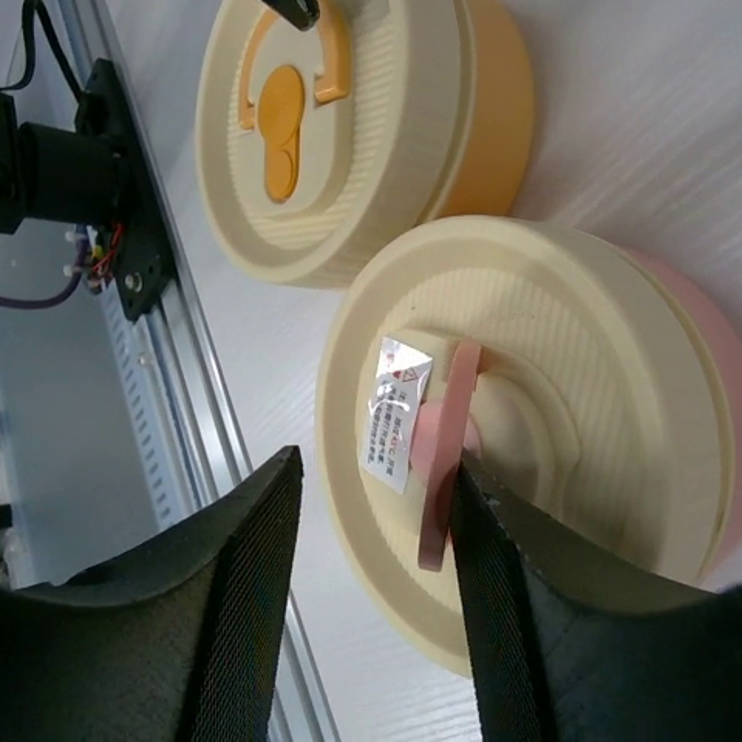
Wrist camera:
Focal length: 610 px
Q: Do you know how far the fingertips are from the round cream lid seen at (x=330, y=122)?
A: about 10.0 cm
